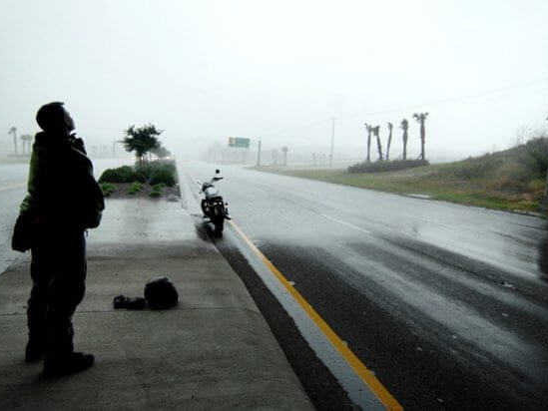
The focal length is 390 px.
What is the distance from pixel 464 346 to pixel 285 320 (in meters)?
1.87

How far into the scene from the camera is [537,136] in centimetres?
2924

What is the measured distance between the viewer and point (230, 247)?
26.9 ft

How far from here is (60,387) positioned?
286cm

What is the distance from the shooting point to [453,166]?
110 feet

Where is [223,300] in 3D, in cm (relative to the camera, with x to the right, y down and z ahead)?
(-61, 114, 472)

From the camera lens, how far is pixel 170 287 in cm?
450

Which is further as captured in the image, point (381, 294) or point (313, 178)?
point (313, 178)

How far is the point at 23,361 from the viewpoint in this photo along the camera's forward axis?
3.22 m

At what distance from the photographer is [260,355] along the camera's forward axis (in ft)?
11.3

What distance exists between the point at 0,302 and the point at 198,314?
2289mm

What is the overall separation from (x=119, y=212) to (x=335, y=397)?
981cm

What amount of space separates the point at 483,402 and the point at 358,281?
297cm

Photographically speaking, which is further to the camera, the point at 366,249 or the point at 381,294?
the point at 366,249

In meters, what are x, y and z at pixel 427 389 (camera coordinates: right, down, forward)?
(1.25, 1.49, 3.17)

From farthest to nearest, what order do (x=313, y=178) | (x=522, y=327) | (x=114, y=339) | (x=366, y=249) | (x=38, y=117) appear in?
(x=313, y=178) > (x=366, y=249) > (x=522, y=327) > (x=114, y=339) > (x=38, y=117)

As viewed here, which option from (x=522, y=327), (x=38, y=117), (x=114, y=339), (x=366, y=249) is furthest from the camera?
(x=366, y=249)

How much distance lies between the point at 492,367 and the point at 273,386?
2061 mm

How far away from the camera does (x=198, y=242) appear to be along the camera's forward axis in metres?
8.10

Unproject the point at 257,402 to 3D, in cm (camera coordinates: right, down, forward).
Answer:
(-12, 138, 275)

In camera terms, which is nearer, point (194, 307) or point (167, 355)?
point (167, 355)

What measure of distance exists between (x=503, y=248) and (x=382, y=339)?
595cm

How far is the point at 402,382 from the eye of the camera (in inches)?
128
